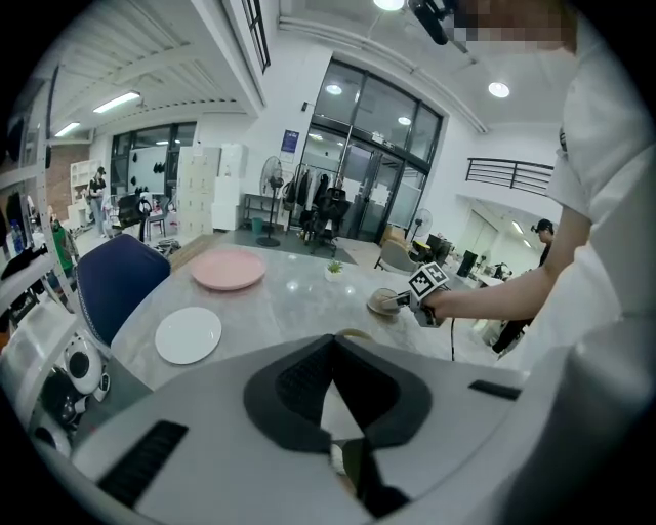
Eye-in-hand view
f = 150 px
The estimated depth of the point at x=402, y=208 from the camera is four hundred ten centimetres.
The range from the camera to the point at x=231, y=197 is two hundred forty-eight centimetres.
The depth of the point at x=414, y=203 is four hundred eleven centimetres.
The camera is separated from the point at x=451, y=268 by four hundred thirty-three centimetres.
